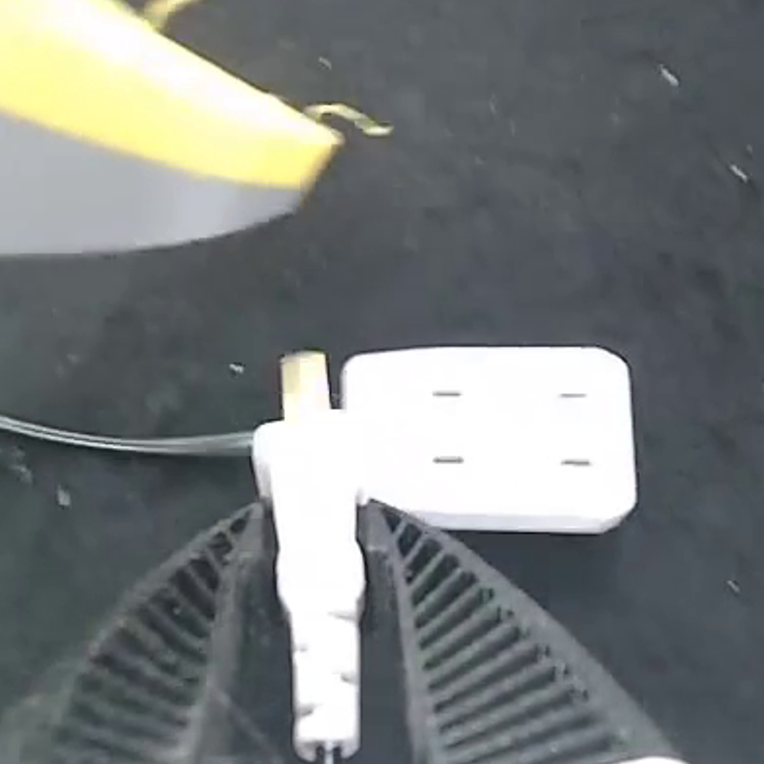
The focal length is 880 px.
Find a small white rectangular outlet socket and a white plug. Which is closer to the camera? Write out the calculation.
Small white rectangular outlet socket: pixel (492, 439), depth ≈ 14.8 cm
White plug: pixel (305, 453), depth ≈ 11.8 cm
Comparison: 11.8 < 14.8
Answer: white plug
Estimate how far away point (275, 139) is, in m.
0.11
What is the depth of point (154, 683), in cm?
9.1
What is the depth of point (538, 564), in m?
0.16
